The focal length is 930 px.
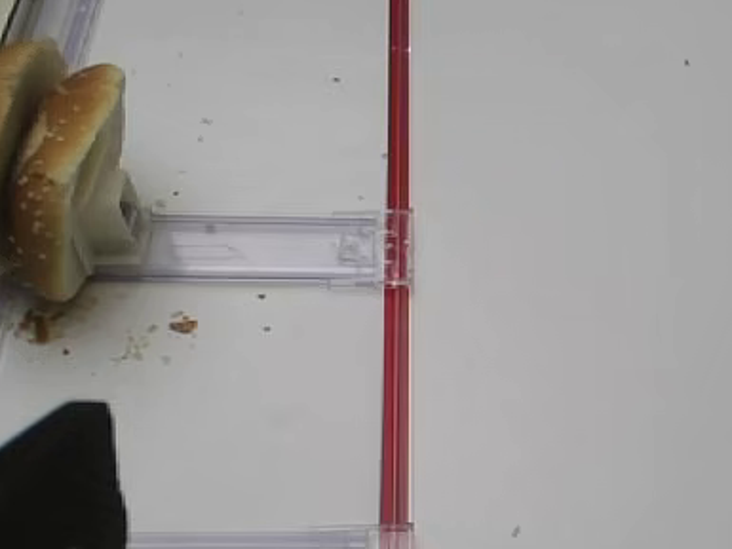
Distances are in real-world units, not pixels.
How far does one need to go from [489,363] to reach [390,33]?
0.200 metres

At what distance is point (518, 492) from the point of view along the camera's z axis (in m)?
0.349

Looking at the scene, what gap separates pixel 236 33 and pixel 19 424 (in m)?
0.226

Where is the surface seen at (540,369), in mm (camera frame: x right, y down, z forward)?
(71, 39, 377)

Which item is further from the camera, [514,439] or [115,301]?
[115,301]

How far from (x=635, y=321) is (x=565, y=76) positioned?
5.81 inches

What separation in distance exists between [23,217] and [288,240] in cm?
11.5

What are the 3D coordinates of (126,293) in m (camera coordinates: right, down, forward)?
(-0.099, 0.007, 0.399)

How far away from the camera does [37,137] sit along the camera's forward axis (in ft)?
1.110

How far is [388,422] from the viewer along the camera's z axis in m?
0.365

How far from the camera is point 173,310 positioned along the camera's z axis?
394 mm

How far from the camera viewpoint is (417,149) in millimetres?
443

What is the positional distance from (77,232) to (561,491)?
0.673 feet

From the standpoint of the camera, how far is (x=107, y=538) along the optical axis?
0.393 ft

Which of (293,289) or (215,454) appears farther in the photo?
(293,289)

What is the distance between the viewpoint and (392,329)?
1.273ft

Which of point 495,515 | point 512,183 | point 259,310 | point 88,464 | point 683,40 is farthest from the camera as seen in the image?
point 683,40

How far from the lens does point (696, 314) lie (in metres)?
0.390

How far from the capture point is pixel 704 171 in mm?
434

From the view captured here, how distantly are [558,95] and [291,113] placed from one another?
13.5cm

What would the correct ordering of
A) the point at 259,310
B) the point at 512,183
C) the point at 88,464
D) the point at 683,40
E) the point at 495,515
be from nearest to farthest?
the point at 88,464
the point at 495,515
the point at 259,310
the point at 512,183
the point at 683,40

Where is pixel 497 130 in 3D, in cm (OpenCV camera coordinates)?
(6.4, -7.1, 44.9)

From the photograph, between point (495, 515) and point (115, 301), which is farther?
point (115, 301)
